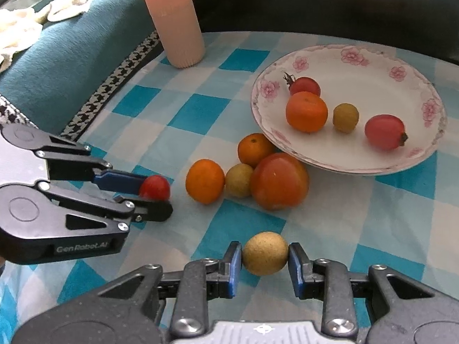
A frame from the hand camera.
In a list sorted by increasing x-coordinate, would an object exactly at the image centre come before or after the floral plate at (363, 77)? Answer: before
Coming at the big tomato at (280, 178) from the same side as the orange at (204, 184): is that the right or left in the camera image? Answer: left
After a horizontal flip of the picture, which one should I tell a viewer is the leftmost, the big tomato at (280, 178) or the orange at (204, 184)? Answer: the big tomato
